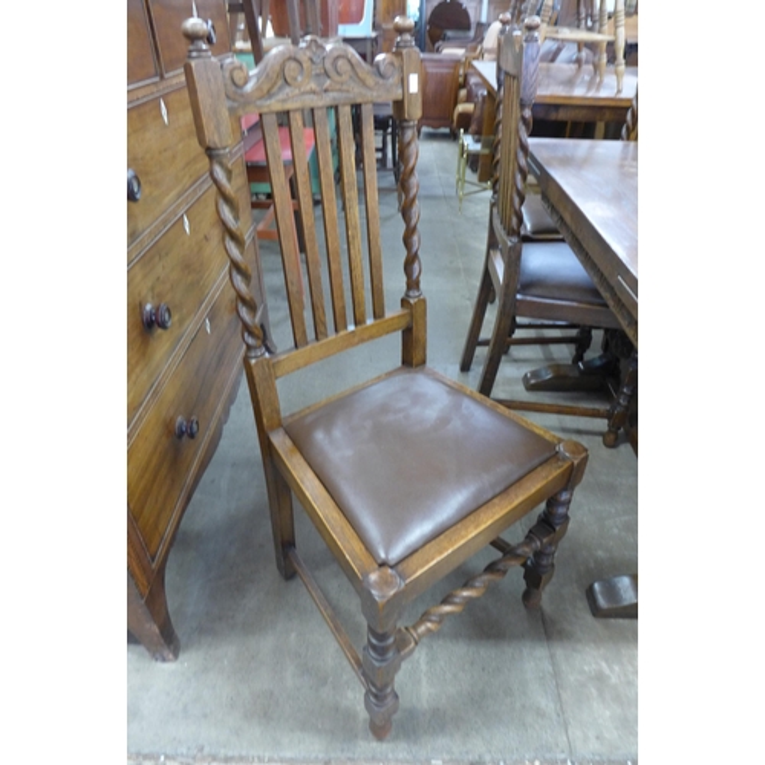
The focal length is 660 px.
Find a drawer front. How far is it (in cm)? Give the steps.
Location: (182, 400)
Edges: (146, 546), (231, 289)
Apparent span = sqrt((231 - 146)**2 + (546 - 289)**2) = 271 px
Actual span ~ 55.9 cm
Distance = focal length * actual span / apparent span = 660 * 55.9 / 271 = 136.1 cm
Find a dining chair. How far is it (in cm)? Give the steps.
Location: (398, 421)
Edges: (282, 48), (386, 733)
Apparent span = sqrt((386 - 282)**2 + (733 - 48)**2) = 693 px
Actual span ~ 121.0 cm
Distance = focal length * actual span / apparent span = 660 * 121.0 / 693 = 115.2 cm
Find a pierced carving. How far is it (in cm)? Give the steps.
Location: (311, 77)
Edges: (224, 80), (400, 72)
Apparent span = sqrt((400 - 224)**2 + (80 - 72)**2) = 176 px
Actual span ~ 28.4 cm
Distance = focal length * actual span / apparent span = 660 * 28.4 / 176 = 106.5 cm
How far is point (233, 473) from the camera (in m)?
1.83
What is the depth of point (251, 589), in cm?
151.9
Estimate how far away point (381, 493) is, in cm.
109.6
